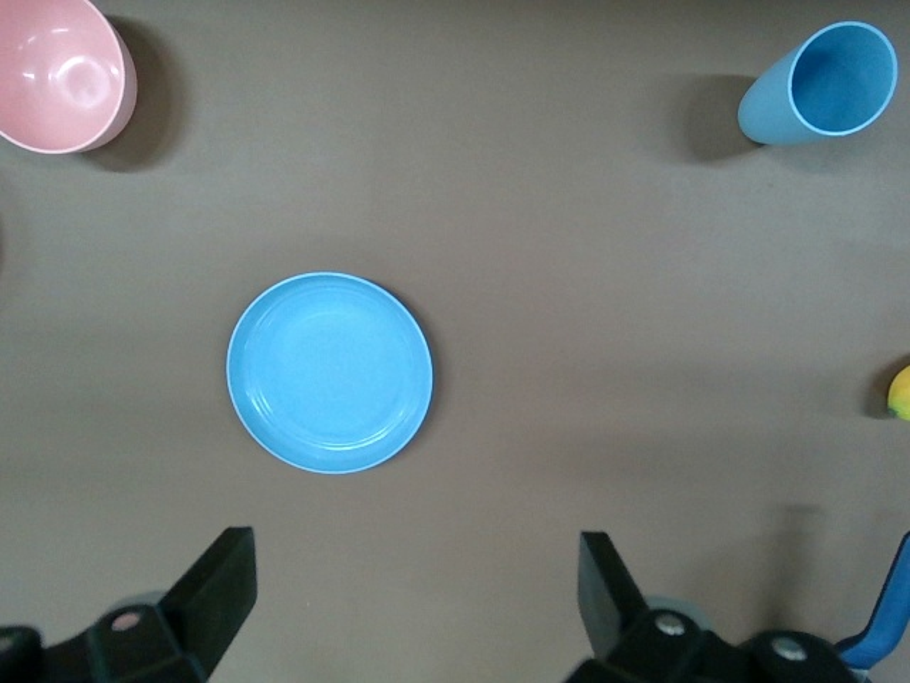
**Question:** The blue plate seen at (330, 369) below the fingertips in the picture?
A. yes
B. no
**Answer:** B.

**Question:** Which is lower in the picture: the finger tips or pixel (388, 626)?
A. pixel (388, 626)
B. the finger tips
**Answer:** A.

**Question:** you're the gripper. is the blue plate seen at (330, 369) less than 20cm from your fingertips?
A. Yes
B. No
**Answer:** B.

